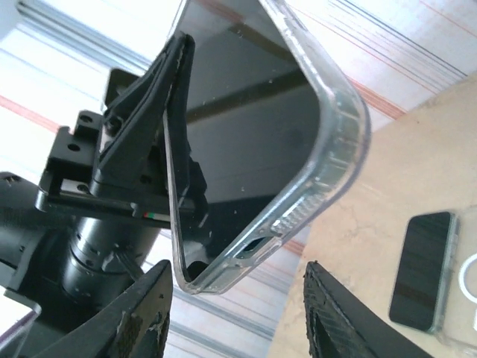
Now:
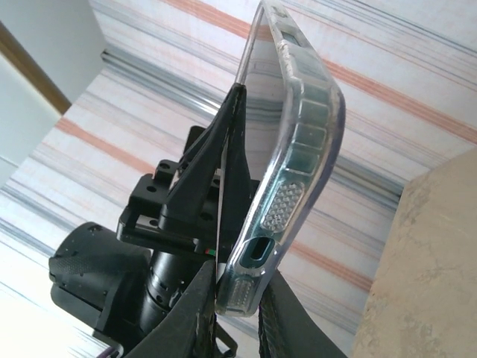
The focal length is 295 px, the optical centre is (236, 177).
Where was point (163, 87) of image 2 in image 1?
[94, 50]
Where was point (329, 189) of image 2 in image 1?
hidden
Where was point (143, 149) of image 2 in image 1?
[72, 117]
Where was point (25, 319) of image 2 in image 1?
out of view
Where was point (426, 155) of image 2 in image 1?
hidden
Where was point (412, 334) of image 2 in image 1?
hidden
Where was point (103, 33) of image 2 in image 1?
out of view
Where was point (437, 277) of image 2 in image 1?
[357, 235]
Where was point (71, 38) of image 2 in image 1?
out of view
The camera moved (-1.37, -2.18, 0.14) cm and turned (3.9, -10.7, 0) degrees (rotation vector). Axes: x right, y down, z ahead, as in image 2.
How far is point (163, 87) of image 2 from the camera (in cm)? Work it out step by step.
Same point in image 1: (94, 50)
Lens distortion: small
With the camera's turn undone = (94, 50) rotated by (-3.9, 10.7, 0) degrees = (160, 81)
Shift in y = 81 - 87 = -6 px, too small to triangulate
Depth ≈ 86.9 cm
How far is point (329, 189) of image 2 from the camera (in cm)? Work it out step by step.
Same point in image 1: hidden, so can't triangulate
Depth ≈ 81.4 cm
